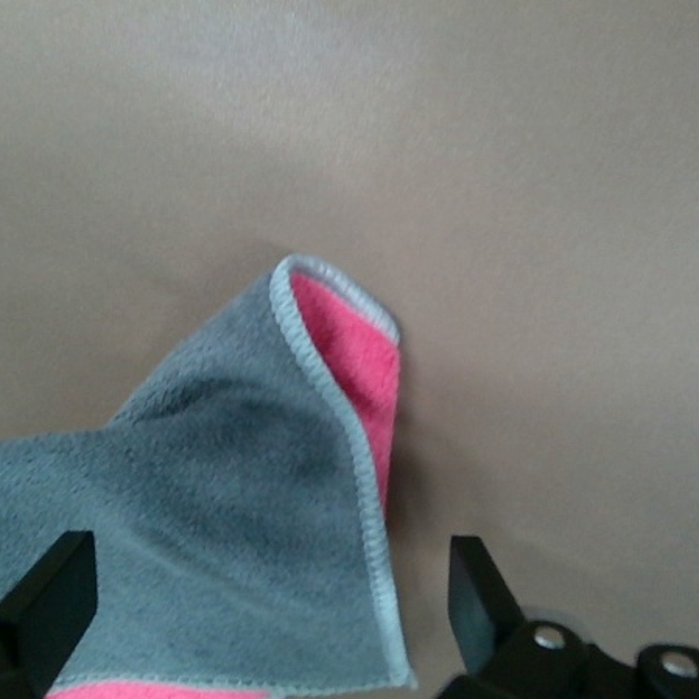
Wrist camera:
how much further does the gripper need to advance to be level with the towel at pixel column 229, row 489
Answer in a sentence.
I'd say 1.2 cm.
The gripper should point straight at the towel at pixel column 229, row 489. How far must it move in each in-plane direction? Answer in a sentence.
Shift 1.5 cm left and 1.2 cm up.
